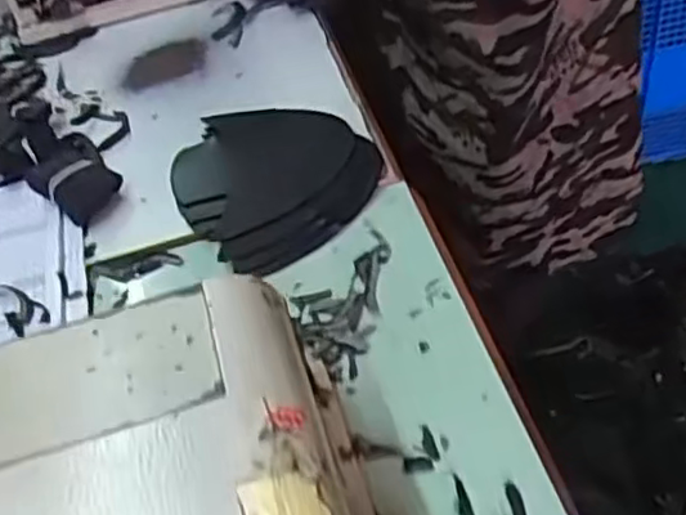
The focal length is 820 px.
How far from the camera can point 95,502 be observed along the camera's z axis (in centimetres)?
41.6

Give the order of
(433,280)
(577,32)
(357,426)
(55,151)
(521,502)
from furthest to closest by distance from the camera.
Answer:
(577,32) > (55,151) > (433,280) > (357,426) > (521,502)

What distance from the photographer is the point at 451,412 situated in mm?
579

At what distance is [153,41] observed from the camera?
929mm

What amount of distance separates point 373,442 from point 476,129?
1.535 ft

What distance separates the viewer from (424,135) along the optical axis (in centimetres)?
99.9

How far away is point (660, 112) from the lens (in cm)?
156.2

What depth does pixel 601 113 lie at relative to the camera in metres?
1.008

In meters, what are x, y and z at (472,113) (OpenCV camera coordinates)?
(0.144, -0.159, 0.916)

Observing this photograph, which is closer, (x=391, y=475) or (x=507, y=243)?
(x=391, y=475)

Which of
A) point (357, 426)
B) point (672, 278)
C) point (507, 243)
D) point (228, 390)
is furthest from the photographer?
point (672, 278)

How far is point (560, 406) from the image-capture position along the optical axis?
1.334m

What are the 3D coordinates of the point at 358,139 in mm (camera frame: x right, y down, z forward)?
(14, -112, 781)

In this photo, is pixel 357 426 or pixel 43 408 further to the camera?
pixel 357 426

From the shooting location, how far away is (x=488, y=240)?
3.466ft

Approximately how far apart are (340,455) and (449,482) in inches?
2.96

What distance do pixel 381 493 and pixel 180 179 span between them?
35.7 centimetres

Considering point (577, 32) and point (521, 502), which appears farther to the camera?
point (577, 32)

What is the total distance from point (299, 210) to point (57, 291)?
0.717 feet

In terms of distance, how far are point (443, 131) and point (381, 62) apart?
4.38 inches

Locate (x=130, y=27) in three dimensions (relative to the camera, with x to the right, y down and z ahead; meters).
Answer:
(-0.244, -0.263, 0.940)

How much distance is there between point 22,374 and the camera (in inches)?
18.91

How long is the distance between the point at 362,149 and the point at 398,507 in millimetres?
349
